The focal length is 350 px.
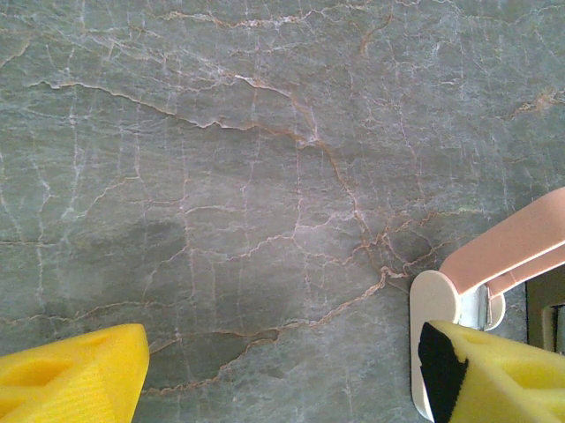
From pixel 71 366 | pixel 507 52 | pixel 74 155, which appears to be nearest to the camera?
pixel 71 366

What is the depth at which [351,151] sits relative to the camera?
6.01 inches

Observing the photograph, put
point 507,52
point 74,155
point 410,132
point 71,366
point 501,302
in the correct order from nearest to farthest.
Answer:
point 71,366 → point 74,155 → point 501,302 → point 410,132 → point 507,52

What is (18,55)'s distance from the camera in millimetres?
112

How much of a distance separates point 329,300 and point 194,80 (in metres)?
0.101

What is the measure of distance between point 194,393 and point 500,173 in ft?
0.596

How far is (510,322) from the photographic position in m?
0.176

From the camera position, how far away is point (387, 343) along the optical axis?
14.9 centimetres

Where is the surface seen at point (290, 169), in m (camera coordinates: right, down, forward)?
(0.005, -0.017, 0.141)

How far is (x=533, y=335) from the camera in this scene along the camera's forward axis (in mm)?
176

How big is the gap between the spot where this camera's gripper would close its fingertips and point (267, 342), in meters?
0.040

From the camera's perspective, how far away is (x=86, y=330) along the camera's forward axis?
0.363 ft

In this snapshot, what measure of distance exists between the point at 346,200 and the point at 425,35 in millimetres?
100

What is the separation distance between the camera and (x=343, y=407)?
0.139 m

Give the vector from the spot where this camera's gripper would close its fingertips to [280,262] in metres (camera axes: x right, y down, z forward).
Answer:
(0.000, -0.015, 0.042)

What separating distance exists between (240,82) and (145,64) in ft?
0.117

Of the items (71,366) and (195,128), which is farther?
(195,128)

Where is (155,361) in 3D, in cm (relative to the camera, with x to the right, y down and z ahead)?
(-4.1, 5.1, 11.7)

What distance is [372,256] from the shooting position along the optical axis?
151 mm

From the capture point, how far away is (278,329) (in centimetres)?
13.3

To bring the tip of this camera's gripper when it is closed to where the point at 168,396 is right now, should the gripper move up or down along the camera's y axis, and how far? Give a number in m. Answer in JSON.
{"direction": "down", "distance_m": 0.028}

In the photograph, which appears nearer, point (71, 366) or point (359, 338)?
point (71, 366)

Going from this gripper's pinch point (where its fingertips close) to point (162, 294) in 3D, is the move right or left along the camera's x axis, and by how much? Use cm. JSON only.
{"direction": "left", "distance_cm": 4.1}

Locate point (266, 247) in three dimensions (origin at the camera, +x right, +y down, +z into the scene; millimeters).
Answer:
(-5, 13, 134)

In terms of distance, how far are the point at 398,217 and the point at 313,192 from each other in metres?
0.044

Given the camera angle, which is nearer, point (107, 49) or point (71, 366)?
point (71, 366)

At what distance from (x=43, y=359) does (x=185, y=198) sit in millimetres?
66
